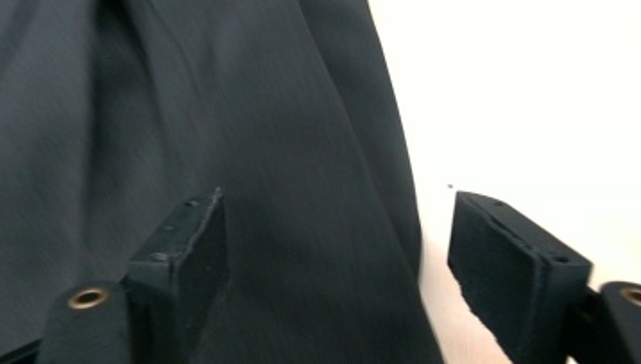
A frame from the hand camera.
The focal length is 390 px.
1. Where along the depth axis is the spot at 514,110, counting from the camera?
Depth: 18.6 cm.
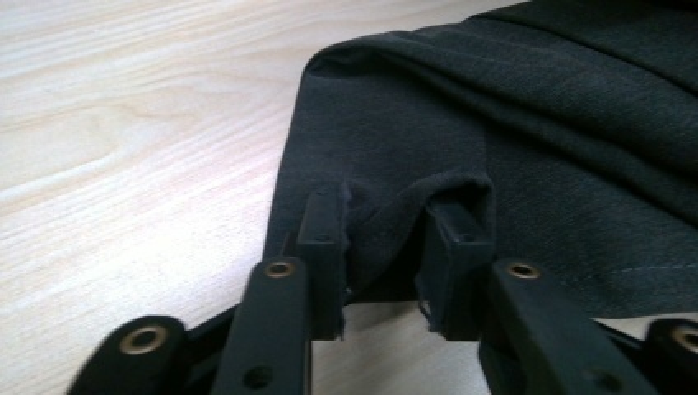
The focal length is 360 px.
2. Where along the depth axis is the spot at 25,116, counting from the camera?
Depth: 14.7 cm.
